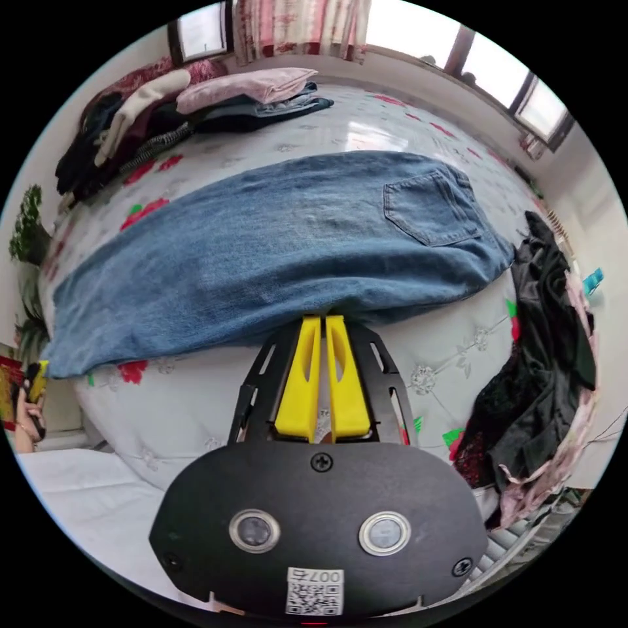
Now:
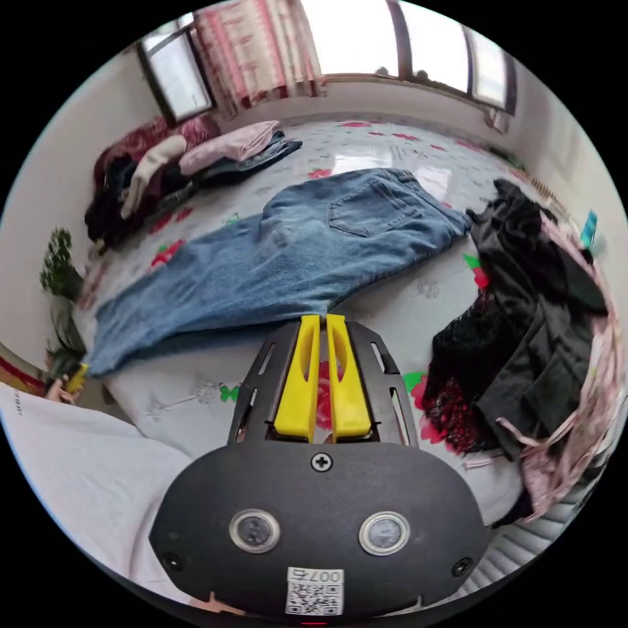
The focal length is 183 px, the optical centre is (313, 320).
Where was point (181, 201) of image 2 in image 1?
[169, 146]
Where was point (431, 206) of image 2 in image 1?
[487, 228]
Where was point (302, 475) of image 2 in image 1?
on the gripper
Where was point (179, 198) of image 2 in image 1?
[167, 142]
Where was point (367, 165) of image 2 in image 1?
[413, 151]
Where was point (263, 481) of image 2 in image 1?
on the gripper
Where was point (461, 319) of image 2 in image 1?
[500, 375]
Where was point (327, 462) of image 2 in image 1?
on the gripper
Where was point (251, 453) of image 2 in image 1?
on the gripper
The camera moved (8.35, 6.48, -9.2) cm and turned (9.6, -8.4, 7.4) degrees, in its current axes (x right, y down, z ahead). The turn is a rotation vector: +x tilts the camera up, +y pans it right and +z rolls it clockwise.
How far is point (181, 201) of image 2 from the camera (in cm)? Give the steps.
Match in image 1: (169, 146)
Lens distortion: too large to triangulate
Depth ≈ 51.9 cm
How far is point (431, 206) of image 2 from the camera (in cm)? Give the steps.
Match in image 1: (487, 228)
Lens distortion: too large to triangulate
Depth ≈ 28.5 cm
